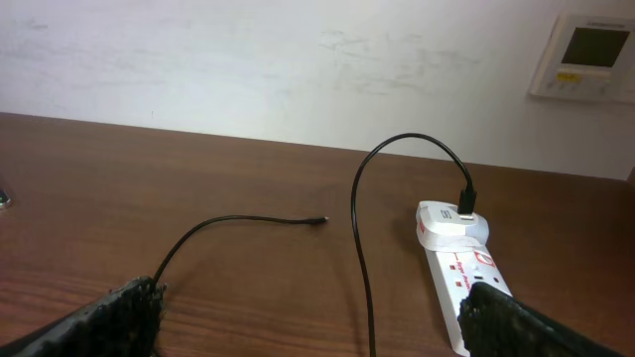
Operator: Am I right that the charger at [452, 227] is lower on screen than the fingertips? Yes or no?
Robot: No.
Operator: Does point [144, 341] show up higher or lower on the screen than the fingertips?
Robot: Point [144, 341] is lower in the picture.
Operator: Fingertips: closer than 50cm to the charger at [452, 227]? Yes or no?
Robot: Yes
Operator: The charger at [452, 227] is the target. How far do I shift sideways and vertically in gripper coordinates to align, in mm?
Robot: It's 141mm to the right and 113mm down in the gripper's frame.
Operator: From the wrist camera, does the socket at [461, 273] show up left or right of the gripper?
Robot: From what I can see, right.
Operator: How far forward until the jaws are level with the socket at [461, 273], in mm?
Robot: Something like 175mm.
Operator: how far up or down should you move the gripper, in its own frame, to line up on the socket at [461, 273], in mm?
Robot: In the gripper's frame, the vertical correction needed to align with the socket at [461, 273] is 143mm down.
